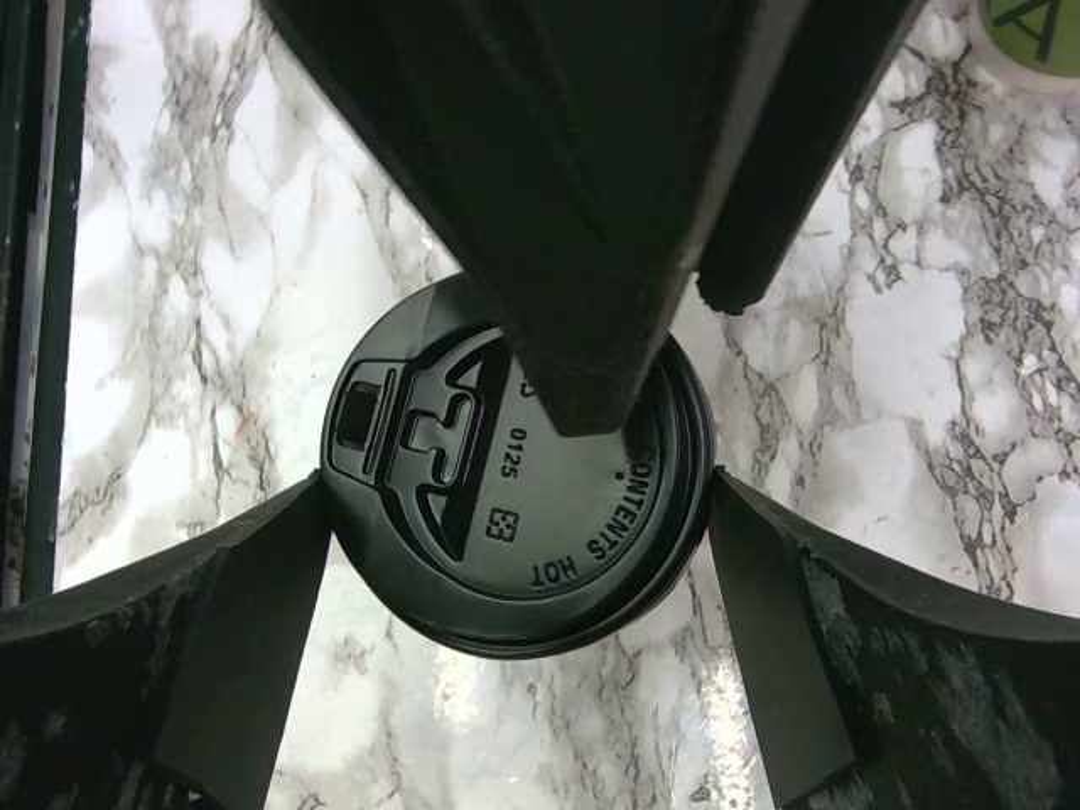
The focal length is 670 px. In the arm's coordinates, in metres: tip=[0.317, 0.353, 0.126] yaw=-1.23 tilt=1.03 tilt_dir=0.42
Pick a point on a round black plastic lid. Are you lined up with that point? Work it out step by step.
Round black plastic lid: pixel (512, 539)
Where the gripper would land if it went straight down: (517, 496)
Gap right in the image ≈ 0.001 m
Gap up in the image ≈ -0.009 m
Image right, in the arm's axes = (cos(yaw), sin(yaw)) = (cos(-1.23), sin(-1.23)) = (0.334, -0.942)
Image up, in the arm's axes = (-sin(yaw), cos(yaw)) = (0.942, 0.334)
Move = gap right × image right + gap up × image up = 0.001 × (0.334, -0.942) + (-0.009) × (0.942, 0.334) = (-0.008, -0.004) m
New position = tip + move = (0.317, 0.353) + (-0.008, -0.004) = (0.309, 0.349) m
Distance to move = √((-0.008)² + (-0.004)²) = 0.009 m
Lined up (within 0.02 m)? 0.009 < 0.02, so yes
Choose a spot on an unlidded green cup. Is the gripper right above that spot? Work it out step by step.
Unlidded green cup: pixel (1025, 41)
Where the gripper would land if it went straight down: (517, 496)
Gap right in the image ≈ 0.164 m
Gap up in the image ≈ 0.154 m
Image right, in the arm's axes = (cos(yaw), sin(yaw)) = (cos(-1.23), sin(-1.23)) = (0.334, -0.942)
Image up, in the arm's axes = (-sin(yaw), cos(yaw)) = (0.942, 0.334)
Move = gap right × image right + gap up × image up = 0.164 × (0.334, -0.942) + 0.154 × (0.942, 0.334) = (0.200, -0.103) m
New position = tip + move = (0.317, 0.353) + (0.200, -0.103) = (0.517, 0.250) m
Distance to move = √(0.200² + (-0.103)²) = 0.225 m
Lined up (within 0.02 m)? 0.225 ≥ 0.02, so no
